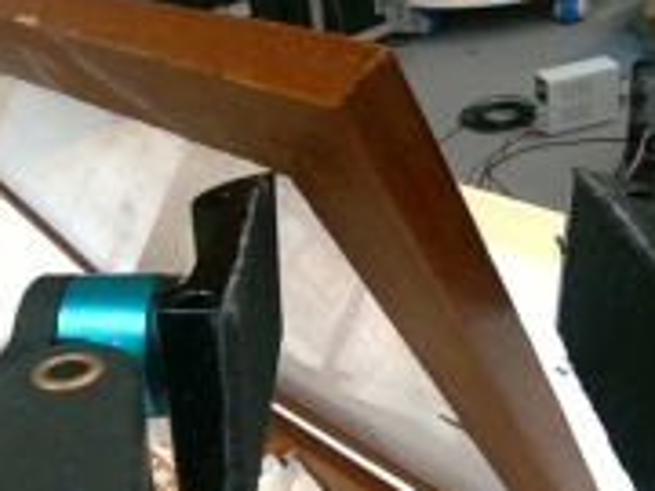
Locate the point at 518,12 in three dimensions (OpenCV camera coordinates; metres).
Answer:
(0.747, -0.902, 3.087)

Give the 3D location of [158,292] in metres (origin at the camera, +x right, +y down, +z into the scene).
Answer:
(-0.018, 0.005, 0.088)

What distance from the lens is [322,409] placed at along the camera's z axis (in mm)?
245

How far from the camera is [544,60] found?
2625 mm

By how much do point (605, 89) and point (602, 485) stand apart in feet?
6.294

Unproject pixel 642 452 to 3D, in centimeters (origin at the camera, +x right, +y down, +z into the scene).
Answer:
(3.7, 2.5, 9.1)

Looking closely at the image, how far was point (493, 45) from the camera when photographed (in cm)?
281.5

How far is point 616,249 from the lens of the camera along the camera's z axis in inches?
3.85

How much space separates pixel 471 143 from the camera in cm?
217.7

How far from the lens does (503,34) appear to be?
9.503 ft

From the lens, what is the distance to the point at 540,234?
1.525ft

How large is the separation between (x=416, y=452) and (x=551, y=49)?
2.705 meters

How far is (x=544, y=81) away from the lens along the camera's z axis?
2.016 meters

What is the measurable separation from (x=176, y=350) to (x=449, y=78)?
2.621 m

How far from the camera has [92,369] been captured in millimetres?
75

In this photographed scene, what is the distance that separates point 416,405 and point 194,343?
3.96 inches
